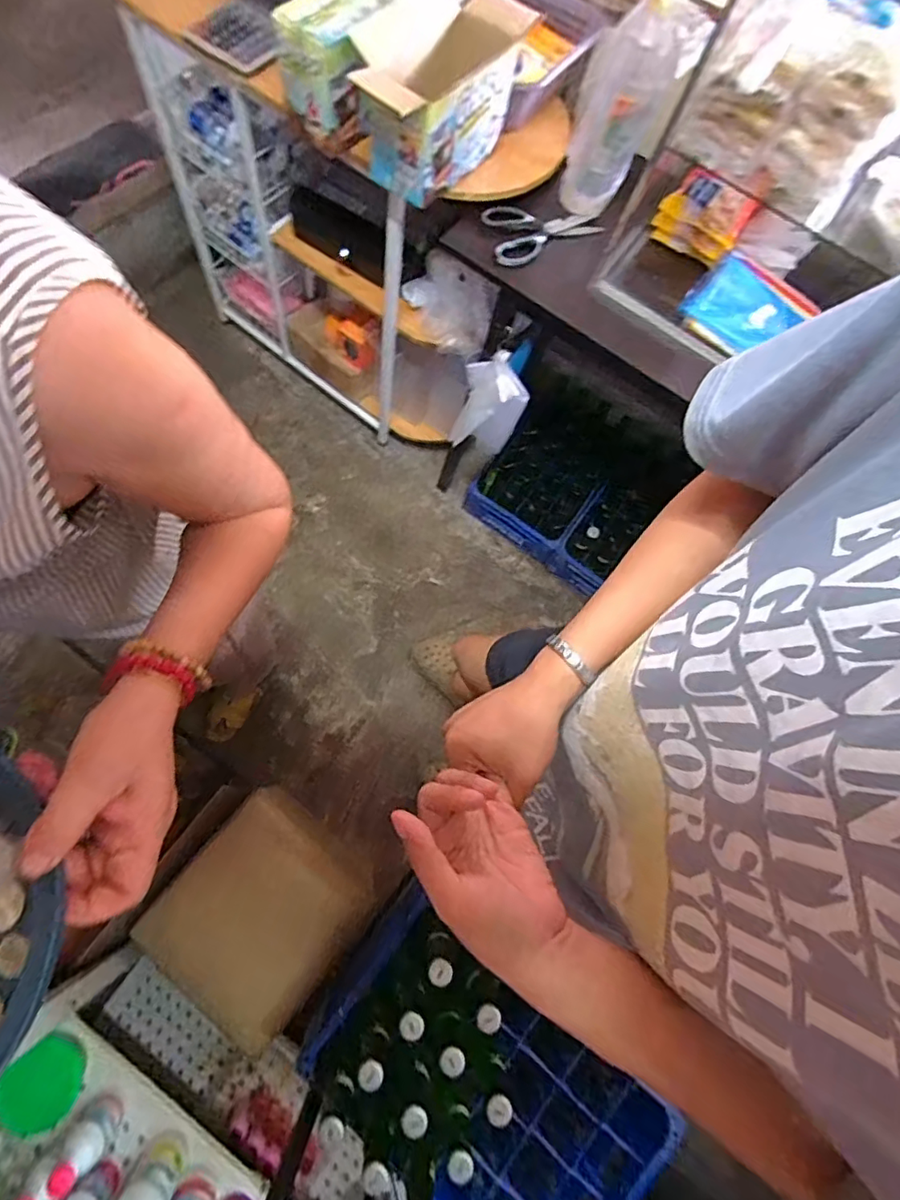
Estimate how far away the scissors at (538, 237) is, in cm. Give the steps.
Edges: (493, 258), (597, 221)
True size across the view: about 17.3 cm
Size in pixels = sqrt((597 - 493)^2 + (258 - 221)^2) = 110 px
Focal length: about 570 px
Depth = focal length * true size / size in pixels = 570 * 17.3 / 110 = 89.6 cm
